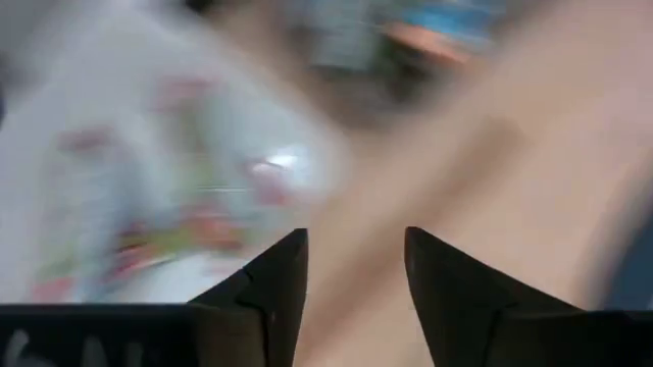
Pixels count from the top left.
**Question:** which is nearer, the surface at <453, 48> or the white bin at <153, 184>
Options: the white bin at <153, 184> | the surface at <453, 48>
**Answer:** the surface at <453, 48>

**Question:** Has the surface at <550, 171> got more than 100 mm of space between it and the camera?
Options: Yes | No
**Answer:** Yes

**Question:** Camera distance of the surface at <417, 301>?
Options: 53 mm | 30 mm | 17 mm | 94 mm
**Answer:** 94 mm

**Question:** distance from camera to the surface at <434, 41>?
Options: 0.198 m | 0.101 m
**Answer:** 0.198 m

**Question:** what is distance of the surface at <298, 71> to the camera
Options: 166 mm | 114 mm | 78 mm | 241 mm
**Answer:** 241 mm

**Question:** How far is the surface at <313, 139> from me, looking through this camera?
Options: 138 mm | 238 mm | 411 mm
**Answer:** 238 mm

